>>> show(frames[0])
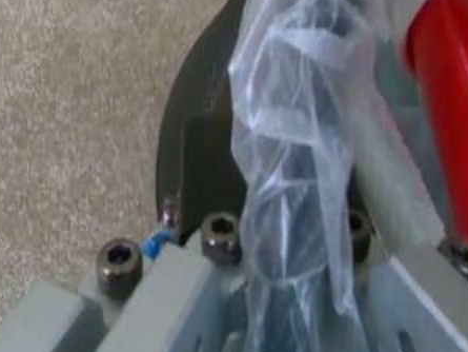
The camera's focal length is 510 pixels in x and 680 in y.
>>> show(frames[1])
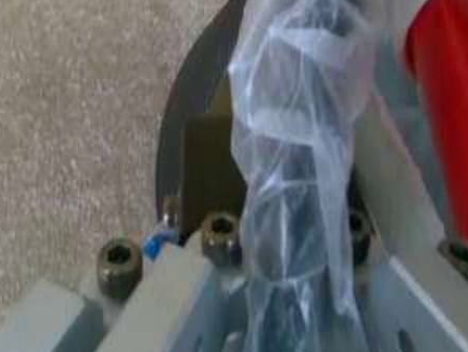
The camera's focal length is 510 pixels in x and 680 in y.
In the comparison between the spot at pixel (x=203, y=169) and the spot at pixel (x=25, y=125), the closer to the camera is the spot at pixel (x=203, y=169).
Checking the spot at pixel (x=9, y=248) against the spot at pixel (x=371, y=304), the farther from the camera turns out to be the spot at pixel (x=9, y=248).
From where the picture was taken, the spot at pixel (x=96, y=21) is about 408 mm away.
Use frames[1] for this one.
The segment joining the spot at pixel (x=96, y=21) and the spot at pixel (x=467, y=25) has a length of 303 mm.
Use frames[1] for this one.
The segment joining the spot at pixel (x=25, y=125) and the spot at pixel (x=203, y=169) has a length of 305 mm.
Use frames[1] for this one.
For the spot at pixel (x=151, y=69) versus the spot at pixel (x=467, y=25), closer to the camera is the spot at pixel (x=467, y=25).
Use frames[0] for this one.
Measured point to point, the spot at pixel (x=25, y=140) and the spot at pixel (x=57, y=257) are 74 mm apart.
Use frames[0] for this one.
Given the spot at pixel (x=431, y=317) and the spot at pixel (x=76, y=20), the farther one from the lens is the spot at pixel (x=76, y=20).
